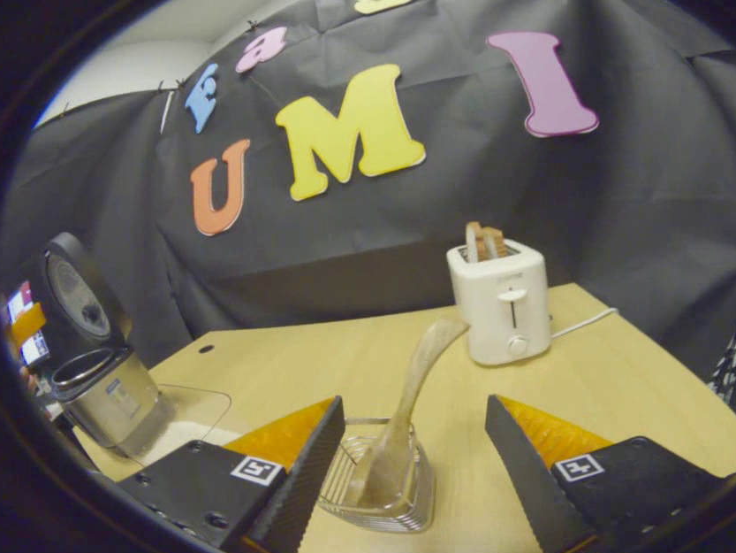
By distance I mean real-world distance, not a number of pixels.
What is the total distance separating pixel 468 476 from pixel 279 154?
0.853 m

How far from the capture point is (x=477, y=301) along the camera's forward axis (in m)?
0.360

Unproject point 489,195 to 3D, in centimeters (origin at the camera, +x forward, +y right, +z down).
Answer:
(53.0, 23.7, -18.9)

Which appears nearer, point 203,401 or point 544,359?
point 544,359

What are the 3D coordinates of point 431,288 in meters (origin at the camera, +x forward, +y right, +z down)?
(0.646, 0.144, 0.028)

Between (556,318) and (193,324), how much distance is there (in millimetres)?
1334

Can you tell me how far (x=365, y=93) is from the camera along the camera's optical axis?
21.87 inches

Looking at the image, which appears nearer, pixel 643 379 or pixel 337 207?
pixel 643 379

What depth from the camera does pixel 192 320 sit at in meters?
1.125

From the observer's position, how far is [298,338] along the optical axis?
712mm

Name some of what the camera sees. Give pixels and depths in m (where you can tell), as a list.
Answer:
- wooden spoon (404, 410)
- chopstick holder (380, 487)
- table (307, 366): 0.545 m

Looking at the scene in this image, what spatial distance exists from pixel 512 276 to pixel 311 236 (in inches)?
20.37

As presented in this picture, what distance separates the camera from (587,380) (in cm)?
26.4

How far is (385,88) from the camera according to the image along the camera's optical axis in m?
0.532

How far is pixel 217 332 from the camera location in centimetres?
98.7

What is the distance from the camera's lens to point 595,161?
40.7 centimetres

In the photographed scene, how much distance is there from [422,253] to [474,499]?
1.759 ft

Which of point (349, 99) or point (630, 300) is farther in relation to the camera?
point (349, 99)
